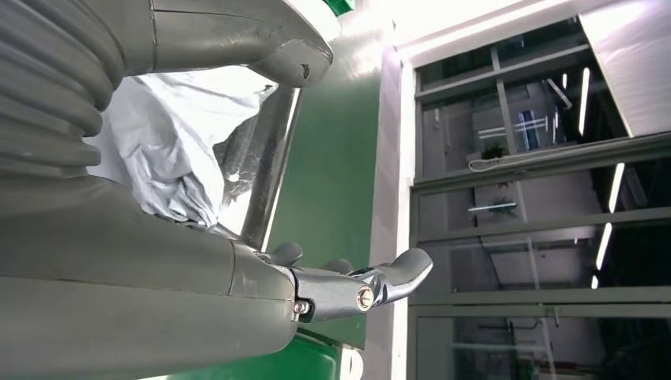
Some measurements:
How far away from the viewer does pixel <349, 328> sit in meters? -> 0.591 m
